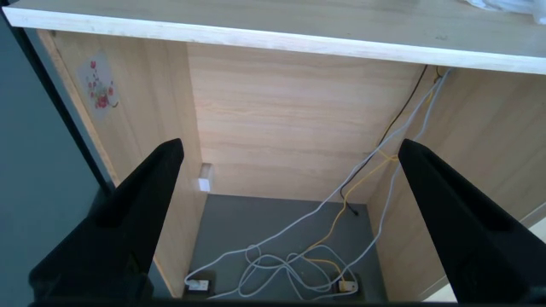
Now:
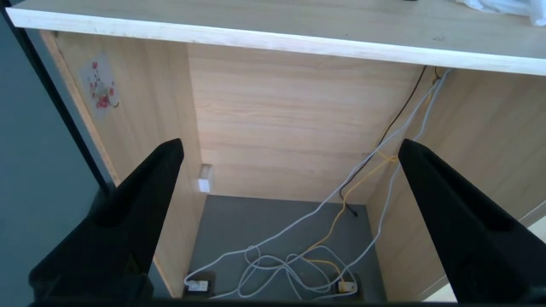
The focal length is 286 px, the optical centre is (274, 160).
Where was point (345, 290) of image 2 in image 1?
[345, 289]
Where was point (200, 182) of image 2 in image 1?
[200, 181]
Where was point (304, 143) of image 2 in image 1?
[304, 142]
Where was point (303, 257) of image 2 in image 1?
[303, 256]
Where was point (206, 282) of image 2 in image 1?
[206, 282]
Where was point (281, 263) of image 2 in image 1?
[281, 262]
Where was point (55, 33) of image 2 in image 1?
[53, 32]
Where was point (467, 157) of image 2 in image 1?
[469, 156]
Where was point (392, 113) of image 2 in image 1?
[393, 113]
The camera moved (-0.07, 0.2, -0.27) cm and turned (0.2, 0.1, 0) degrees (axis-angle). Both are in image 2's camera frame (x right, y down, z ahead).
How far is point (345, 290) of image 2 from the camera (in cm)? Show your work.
Match in image 1: (345, 289)
Lens distortion: small
With the camera's turn undone = (345, 289) rotated by (-0.2, -0.1, 0) degrees = (345, 290)
Parallax in x = 345 − 345 = 0 px, too small to triangulate
Estimated depth ≈ 111.1 cm
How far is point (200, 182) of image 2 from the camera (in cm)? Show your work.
Match in image 1: (200, 181)
Lens distortion: small
With the camera's turn undone = (200, 181) rotated by (-0.2, -0.1, 0) degrees = (199, 182)
Parallax in x = 199 − 200 = -1 px, too small to triangulate
Estimated depth ≈ 111.4 cm
